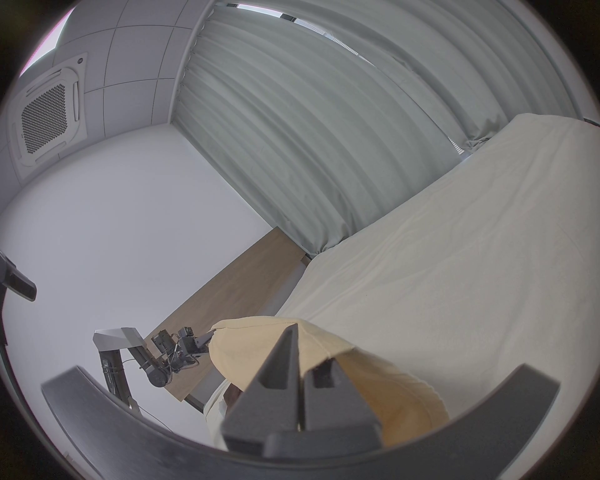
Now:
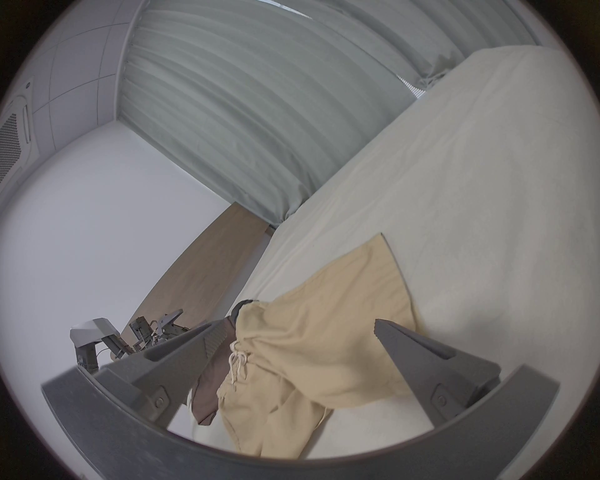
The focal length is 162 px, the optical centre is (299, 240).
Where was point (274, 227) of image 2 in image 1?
[310, 257]
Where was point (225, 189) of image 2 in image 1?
[269, 213]
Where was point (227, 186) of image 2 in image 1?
[272, 211]
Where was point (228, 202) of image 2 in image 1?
[270, 226]
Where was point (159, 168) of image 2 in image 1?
[208, 181]
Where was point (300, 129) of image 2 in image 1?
[352, 173]
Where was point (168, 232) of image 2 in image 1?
[211, 245]
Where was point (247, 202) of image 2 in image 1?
[288, 228]
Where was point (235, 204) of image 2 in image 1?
[277, 229]
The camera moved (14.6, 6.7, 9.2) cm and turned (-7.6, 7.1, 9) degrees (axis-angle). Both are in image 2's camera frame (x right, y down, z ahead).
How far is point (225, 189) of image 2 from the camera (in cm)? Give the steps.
Same point in image 1: (269, 213)
Lens distortion: too large to triangulate
Estimated depth ≈ 132.8 cm
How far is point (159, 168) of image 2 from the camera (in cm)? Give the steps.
Same point in image 1: (208, 181)
Lens distortion: too large to triangulate
Estimated depth ≈ 115.7 cm
